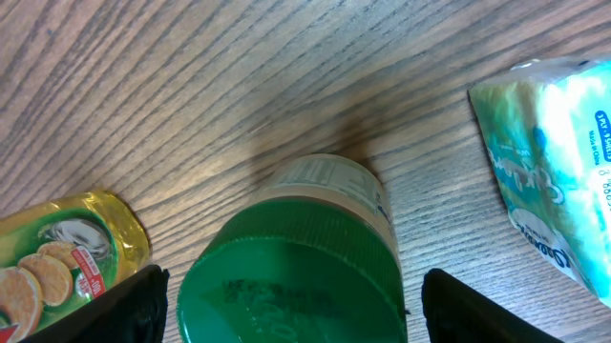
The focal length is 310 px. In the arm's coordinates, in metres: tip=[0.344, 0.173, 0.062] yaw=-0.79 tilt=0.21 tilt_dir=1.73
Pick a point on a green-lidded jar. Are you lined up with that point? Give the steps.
Green-lidded jar: pixel (291, 281)
Spot straight below the gripper: (302, 283)
Offset right in the image ~ 0.000 m
Offset up in the image ~ 0.011 m
Image right, in the arm's axes = (cos(yaw), sin(yaw)) = (cos(-0.79), sin(-0.79)) = (0.704, -0.710)
Image up, in the arm's axes = (-sin(yaw), cos(yaw)) = (0.710, 0.704)
Move = offset right * image right + offset up * image up = 0.000 * (0.704, -0.710) + 0.011 * (0.710, 0.704) = (0.008, 0.008) m
New position = tip + move = (0.344, 0.173) + (0.008, 0.008) = (0.352, 0.181) m
Length of the move = sqrt(0.008**2 + 0.008**2) = 0.011 m
Lined up (within 0.02 m)? 0.011 < 0.02, so yes
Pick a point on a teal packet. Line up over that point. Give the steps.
Teal packet: pixel (541, 105)
Spot straight below the gripper: (302, 283)
Offset right in the image ~ 0.065 m
Offset up in the image ~ 0.054 m
Image right, in the arm's axes = (cos(yaw), sin(yaw)) = (cos(-0.79), sin(-0.79)) = (0.704, -0.710)
Image up, in the arm's axes = (-sin(yaw), cos(yaw)) = (0.710, 0.704)
Move = offset right * image right + offset up * image up = 0.065 * (0.704, -0.710) + 0.054 * (0.710, 0.704) = (0.084, -0.008) m
New position = tip + move = (0.344, 0.173) + (0.084, -0.008) = (0.428, 0.165) m
Length of the move = sqrt(0.084**2 + (-0.008)**2) = 0.084 m
Already lined up (within 0.02 m)? 0.084 >= 0.02, so no
